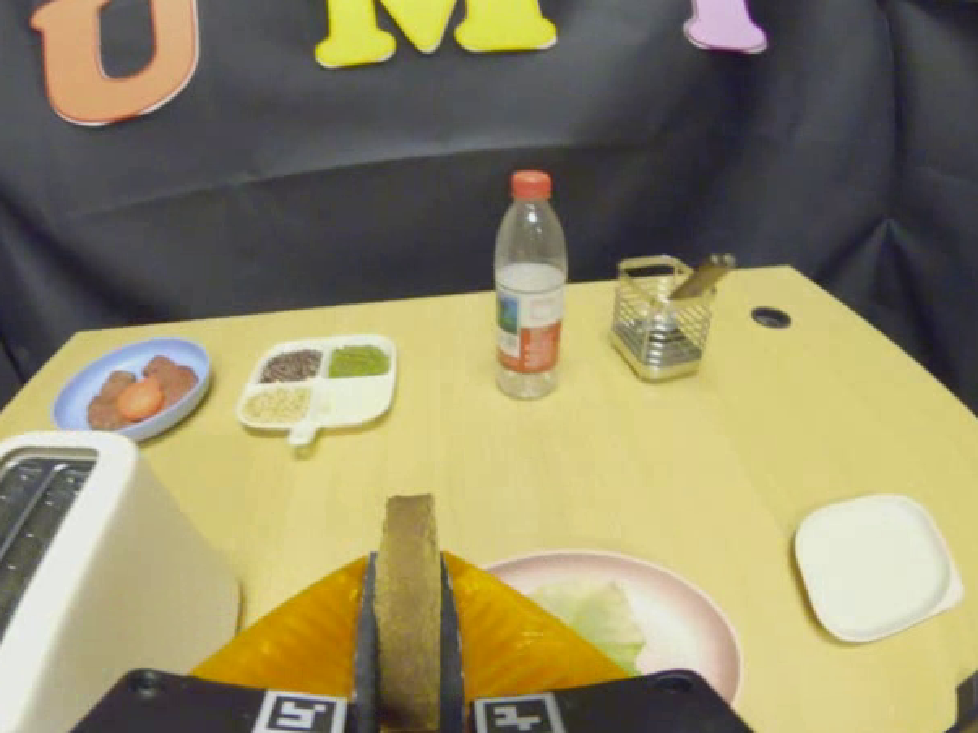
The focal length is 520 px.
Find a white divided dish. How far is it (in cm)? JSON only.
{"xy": [320, 383], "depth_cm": 52.5}
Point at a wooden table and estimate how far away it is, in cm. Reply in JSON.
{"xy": [607, 462], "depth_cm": 40.5}
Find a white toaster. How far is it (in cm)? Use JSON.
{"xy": [73, 584], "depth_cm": 14.4}
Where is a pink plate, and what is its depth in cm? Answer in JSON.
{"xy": [698, 651], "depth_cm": 21.4}
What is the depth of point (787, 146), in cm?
70.3
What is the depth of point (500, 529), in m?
0.35
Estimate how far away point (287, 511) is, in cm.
38.1
